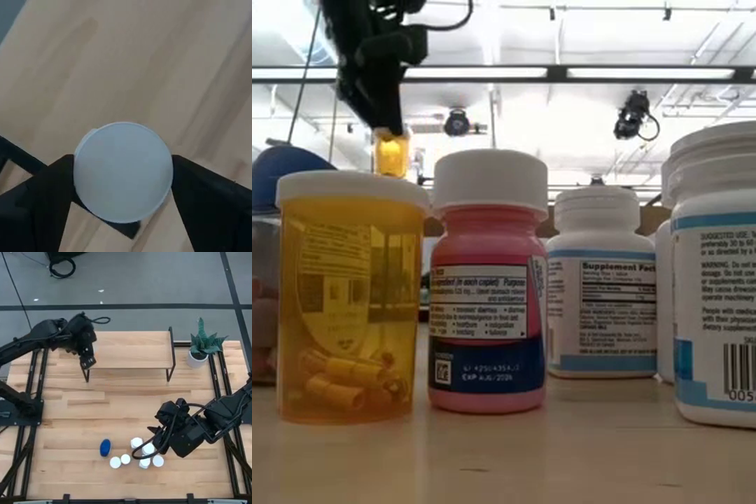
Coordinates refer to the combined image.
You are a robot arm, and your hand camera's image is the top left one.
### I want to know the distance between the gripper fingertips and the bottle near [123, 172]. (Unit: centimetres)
1.4 centimetres

